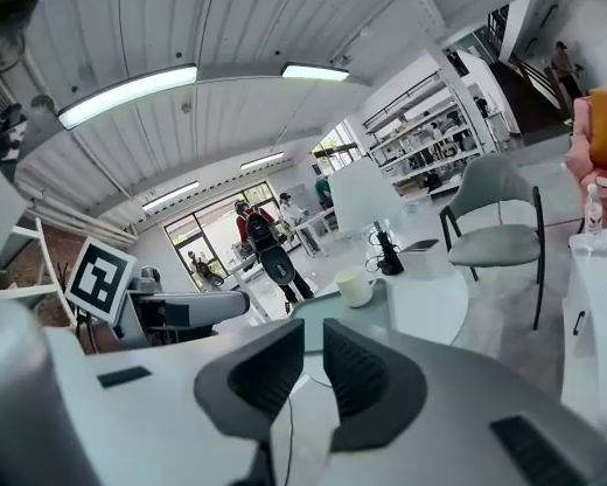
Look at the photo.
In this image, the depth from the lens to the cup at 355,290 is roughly 443 mm.
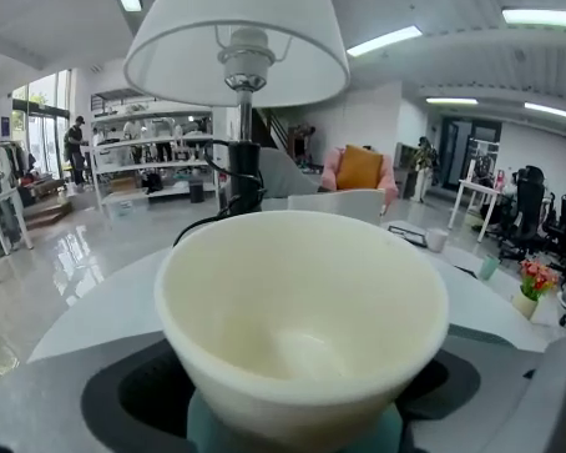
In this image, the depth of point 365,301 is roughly 104 mm.
